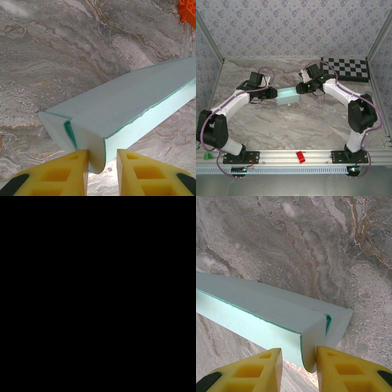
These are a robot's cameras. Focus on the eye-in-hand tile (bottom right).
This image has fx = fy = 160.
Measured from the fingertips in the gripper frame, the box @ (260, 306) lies 25 mm to the left, 20 mm up and 22 mm forward.
